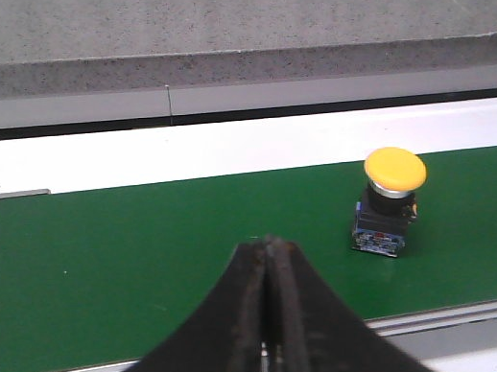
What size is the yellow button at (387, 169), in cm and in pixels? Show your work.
True size ≈ 3.7 cm
Endpoints: (365, 169), (425, 169)
Size in pixels = 425 − 365 = 60 px
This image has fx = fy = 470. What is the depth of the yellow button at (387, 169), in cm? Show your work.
Depth = focal length × true size / size in pixels = 470 × 3.7 / 60 = 29.0 cm
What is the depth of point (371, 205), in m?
0.315
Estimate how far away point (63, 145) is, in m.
0.524
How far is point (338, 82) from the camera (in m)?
0.568
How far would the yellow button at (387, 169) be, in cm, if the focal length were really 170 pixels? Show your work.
Depth = focal length × true size / size in pixels = 170 × 3.7 / 60 = 10.5 cm
